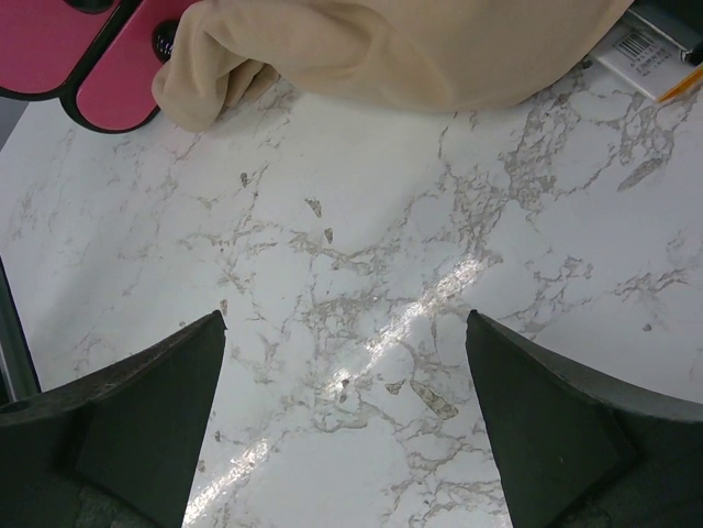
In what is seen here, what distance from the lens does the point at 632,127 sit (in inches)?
7.15

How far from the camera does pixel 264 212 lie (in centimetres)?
27.5

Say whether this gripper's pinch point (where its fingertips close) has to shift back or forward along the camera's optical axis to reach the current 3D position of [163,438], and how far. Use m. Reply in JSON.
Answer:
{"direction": "back", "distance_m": 0.047}

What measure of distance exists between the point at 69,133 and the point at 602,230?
0.445 m

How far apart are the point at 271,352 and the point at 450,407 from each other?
0.111 m

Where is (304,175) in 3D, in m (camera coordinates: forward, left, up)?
(0.263, 0.027, 0.055)

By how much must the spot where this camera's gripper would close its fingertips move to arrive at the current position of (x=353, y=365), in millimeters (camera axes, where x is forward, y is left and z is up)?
(85, -4, -34)

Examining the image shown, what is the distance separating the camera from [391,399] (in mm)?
221

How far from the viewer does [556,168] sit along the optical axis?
19.4 cm

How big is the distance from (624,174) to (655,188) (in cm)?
1.3

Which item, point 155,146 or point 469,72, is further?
point 155,146

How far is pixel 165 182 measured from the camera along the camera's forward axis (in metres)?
0.326

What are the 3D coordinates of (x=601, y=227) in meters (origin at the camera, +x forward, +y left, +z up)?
(0.183, -0.108, 0.016)

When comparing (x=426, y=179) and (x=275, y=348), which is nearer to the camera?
(x=426, y=179)

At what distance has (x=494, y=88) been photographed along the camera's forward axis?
0.179 meters

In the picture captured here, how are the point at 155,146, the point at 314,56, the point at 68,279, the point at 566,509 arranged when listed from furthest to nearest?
1. the point at 68,279
2. the point at 155,146
3. the point at 314,56
4. the point at 566,509

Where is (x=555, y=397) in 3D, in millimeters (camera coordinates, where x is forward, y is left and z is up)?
(88, -42, -27)

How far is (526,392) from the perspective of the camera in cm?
10.2

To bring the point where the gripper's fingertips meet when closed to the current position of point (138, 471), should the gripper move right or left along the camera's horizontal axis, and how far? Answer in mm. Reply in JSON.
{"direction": "left", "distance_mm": 43}

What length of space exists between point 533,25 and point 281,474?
252 mm

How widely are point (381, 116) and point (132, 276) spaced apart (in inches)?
9.01

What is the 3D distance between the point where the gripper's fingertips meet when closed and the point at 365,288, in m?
0.087

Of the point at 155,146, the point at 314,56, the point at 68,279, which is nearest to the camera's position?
the point at 314,56

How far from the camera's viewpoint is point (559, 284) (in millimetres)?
189

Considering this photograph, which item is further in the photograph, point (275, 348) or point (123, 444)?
point (275, 348)

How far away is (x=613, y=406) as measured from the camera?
0.240ft

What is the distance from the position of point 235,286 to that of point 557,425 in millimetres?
227
